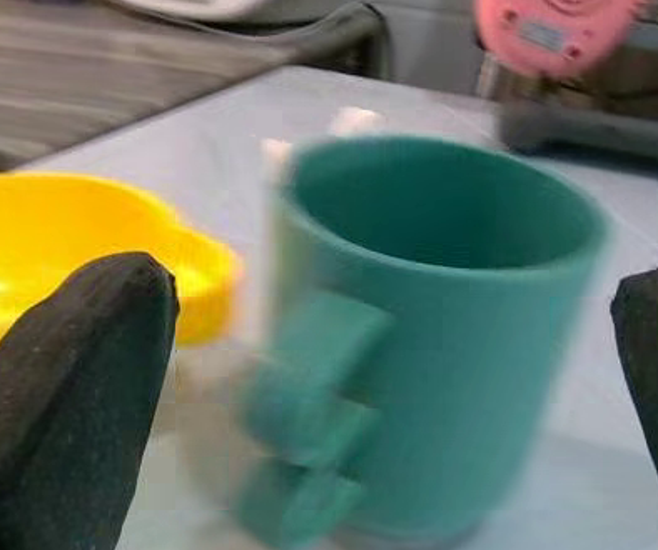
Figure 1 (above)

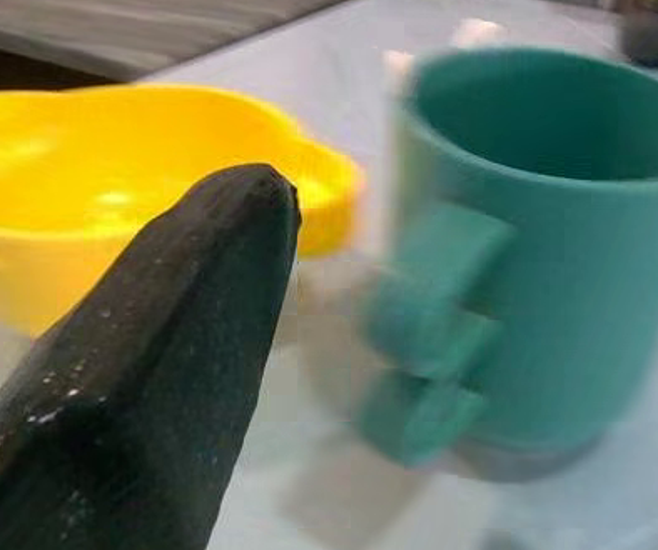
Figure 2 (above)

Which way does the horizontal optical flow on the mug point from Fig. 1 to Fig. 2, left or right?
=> Right
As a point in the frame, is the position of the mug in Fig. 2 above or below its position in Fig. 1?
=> Above
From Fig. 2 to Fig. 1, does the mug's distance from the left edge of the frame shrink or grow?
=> Shrink
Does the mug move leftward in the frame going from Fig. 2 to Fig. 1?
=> Yes
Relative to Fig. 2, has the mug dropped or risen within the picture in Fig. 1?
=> Dropped
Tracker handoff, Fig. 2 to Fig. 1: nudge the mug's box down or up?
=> Down
